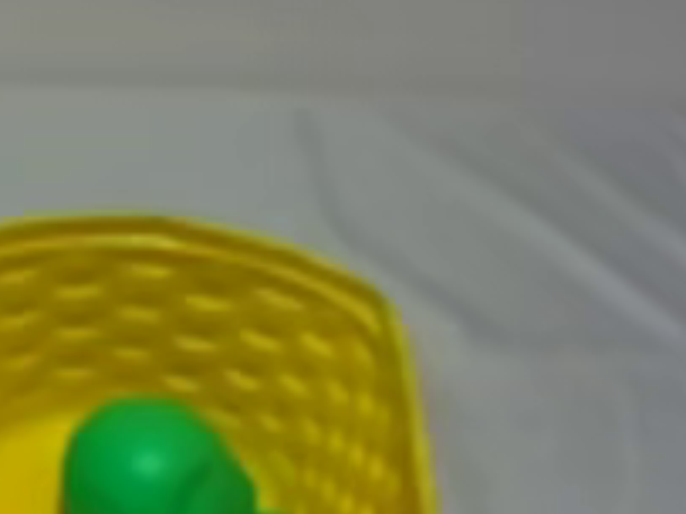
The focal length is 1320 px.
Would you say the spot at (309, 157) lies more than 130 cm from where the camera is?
no

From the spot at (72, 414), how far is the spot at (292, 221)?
Around 16.4 cm.

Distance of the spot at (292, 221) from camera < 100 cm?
yes

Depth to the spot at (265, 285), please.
About 48.4 cm from the camera.

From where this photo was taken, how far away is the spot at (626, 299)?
I'd say 65.1 cm.

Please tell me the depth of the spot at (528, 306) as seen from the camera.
It's about 62.9 cm away.

